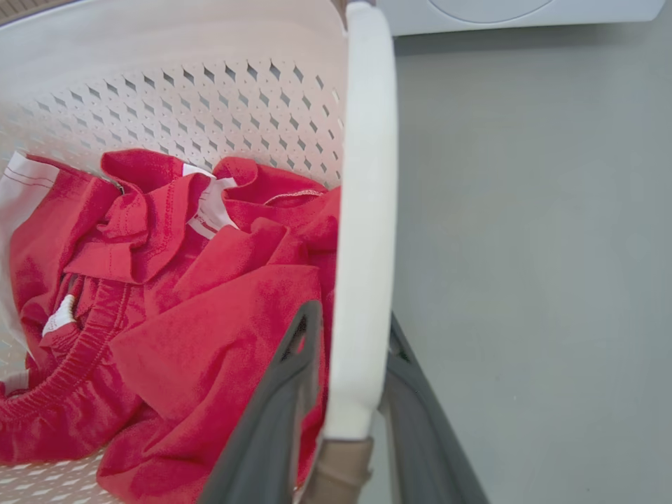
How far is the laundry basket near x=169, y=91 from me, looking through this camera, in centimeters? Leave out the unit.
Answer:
18.1
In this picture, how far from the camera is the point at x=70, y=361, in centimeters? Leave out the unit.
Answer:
18.0
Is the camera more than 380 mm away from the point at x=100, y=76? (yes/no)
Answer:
no
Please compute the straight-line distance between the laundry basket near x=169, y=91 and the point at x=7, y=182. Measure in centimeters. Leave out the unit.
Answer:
12.8
